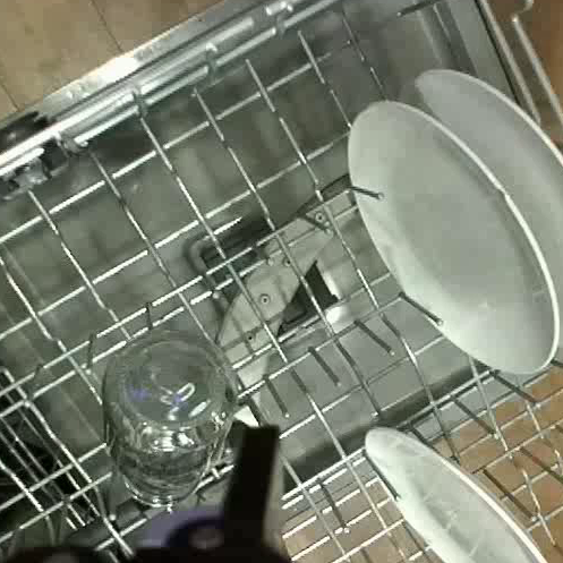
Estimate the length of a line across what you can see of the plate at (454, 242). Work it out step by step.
Physical size ≈ 19.8 cm
Edge pixels: (360, 113), (545, 365)
Size in the image = sqrt((545 - 360)^2 + (365 - 113)^2) = 313 px
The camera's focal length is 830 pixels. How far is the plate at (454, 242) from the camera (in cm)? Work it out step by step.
Depth = focal length * physical size / size in the image = 830 * 19.8 / 313 = 52.5 cm
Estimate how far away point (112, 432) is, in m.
0.471
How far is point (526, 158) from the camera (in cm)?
46.6
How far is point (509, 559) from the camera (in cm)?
59.6
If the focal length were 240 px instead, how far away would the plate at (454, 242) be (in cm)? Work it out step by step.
Depth = focal length * physical size / size in the image = 240 * 19.8 / 313 = 15.2 cm
